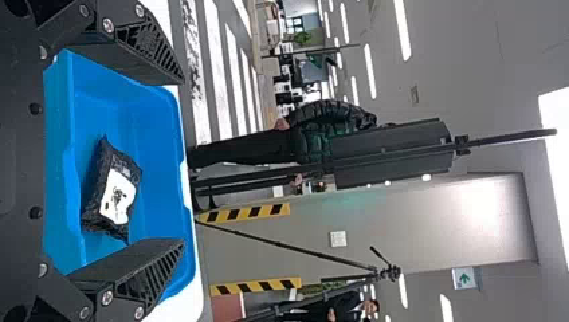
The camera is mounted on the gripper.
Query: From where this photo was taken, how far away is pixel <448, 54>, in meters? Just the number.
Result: 3.363
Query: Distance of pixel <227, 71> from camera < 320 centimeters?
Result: No.
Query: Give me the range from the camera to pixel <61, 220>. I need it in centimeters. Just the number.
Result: 27.9
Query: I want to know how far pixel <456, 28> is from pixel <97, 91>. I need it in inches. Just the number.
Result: 146.1
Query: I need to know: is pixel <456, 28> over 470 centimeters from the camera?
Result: No.
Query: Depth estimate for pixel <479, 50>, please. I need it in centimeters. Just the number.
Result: 279.5
